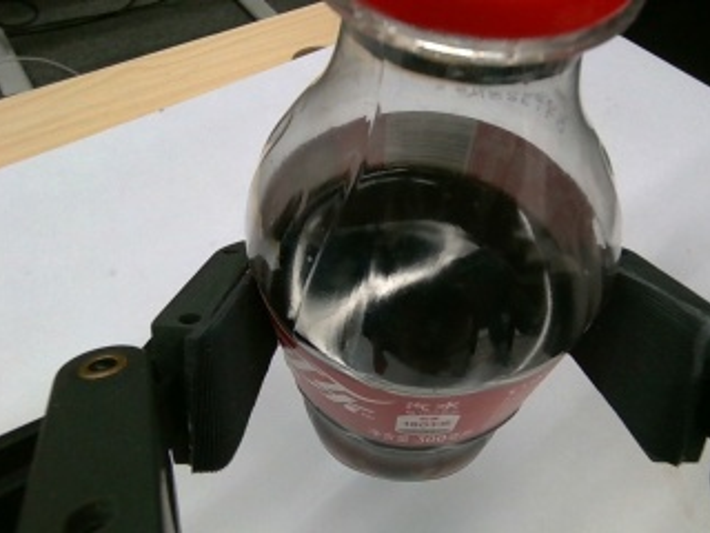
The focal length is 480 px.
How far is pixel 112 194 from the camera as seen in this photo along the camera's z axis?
0.290m

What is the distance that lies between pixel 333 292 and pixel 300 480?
163 mm

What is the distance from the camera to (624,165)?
1.098 feet

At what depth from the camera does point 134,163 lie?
1.002 ft

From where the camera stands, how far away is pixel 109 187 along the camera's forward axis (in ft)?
0.963

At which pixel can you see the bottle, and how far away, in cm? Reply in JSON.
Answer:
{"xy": [438, 276], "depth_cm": 6.5}

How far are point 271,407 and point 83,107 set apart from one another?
27.4 centimetres

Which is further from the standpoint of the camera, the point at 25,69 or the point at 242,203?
the point at 25,69

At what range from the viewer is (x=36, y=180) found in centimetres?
29.3

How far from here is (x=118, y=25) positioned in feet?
4.671

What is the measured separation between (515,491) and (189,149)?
0.270 metres

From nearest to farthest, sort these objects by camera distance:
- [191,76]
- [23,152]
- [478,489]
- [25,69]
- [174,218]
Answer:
[478,489] → [174,218] → [23,152] → [191,76] → [25,69]

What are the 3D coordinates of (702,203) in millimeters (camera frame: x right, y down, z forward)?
(242, -44, 318)

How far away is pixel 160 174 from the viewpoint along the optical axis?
0.990 feet

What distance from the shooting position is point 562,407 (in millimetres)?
230

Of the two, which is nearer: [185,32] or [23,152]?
[23,152]

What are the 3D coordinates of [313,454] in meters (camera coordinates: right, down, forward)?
(-0.018, 0.082, 0.212)
